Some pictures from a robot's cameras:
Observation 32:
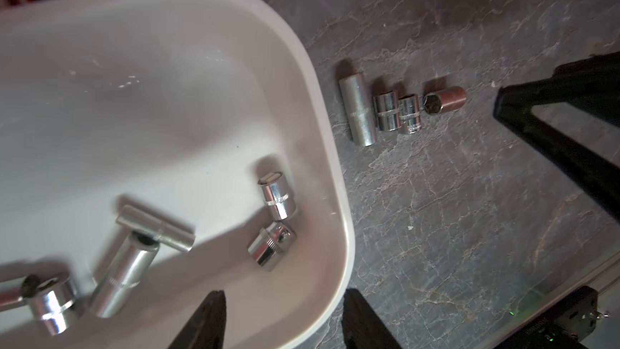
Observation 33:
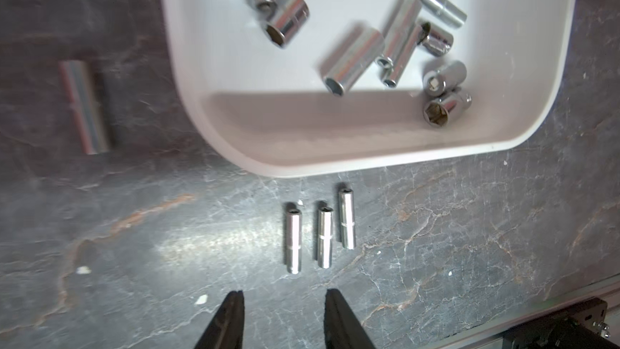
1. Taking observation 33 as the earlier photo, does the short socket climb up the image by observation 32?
no
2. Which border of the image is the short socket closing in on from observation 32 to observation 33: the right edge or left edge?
right edge
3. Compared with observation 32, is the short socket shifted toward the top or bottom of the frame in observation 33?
top
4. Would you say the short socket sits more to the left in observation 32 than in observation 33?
yes
